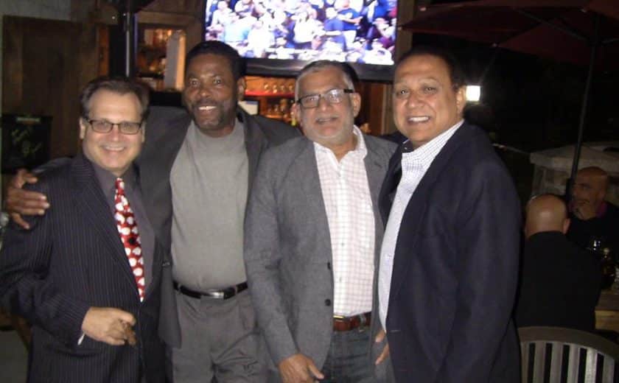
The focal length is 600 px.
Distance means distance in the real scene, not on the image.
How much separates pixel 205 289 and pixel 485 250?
4.51ft

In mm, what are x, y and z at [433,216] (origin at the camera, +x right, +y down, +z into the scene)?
(389, 80, 1868)

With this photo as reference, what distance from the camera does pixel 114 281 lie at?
2.01 metres

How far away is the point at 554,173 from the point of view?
6.71 m

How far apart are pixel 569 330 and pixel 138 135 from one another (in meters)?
1.81

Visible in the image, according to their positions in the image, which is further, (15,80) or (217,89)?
(15,80)

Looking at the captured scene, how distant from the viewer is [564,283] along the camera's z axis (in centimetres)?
300

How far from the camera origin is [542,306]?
3.02 m

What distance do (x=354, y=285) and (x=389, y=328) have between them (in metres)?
0.37

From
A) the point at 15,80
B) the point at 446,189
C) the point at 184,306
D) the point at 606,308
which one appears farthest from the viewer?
the point at 15,80

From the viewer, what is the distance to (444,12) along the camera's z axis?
452 cm

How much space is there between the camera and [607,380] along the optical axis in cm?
223

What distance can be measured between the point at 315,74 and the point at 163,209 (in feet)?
2.84

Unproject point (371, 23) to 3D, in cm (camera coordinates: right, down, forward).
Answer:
(51, -139, 490)

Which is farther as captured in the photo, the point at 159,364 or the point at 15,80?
the point at 15,80

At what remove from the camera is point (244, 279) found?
8.84ft

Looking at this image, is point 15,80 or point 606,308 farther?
point 15,80

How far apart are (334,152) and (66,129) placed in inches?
124

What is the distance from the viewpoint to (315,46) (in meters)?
4.85

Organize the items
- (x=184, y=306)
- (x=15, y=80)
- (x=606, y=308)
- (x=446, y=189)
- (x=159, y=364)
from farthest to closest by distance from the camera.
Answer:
(x=15, y=80) → (x=606, y=308) → (x=184, y=306) → (x=159, y=364) → (x=446, y=189)

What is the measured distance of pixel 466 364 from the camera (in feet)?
5.85

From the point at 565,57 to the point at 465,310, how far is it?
4.60 meters

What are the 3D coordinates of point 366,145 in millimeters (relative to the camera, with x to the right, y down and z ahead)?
(243, -196, 2533)
